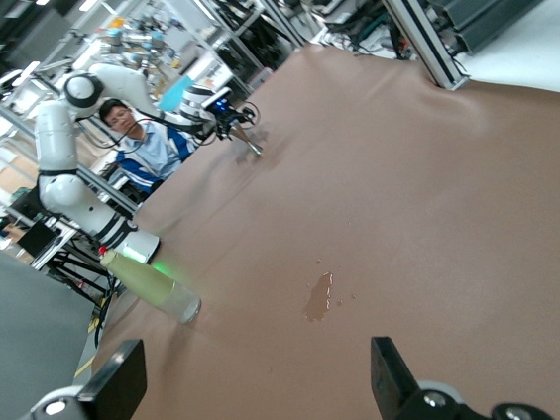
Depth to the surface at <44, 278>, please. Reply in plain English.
Along the camera's viewing axis, the surface at <44, 278> is 202.3 cm out.

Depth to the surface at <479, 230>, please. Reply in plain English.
Along the camera's viewing axis, the surface at <479, 230> is 51.7 cm out.

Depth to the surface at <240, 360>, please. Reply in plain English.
Along the camera's viewing axis, the surface at <240, 360> is 68.7 cm out.

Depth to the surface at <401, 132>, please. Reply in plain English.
Along the camera's viewing axis, the surface at <401, 132> is 78.7 cm out.

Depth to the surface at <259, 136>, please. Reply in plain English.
Along the camera's viewing axis, the surface at <259, 136> is 138.2 cm out.

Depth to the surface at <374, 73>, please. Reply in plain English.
Along the camera's viewing axis, the surface at <374, 73> is 105.8 cm out.

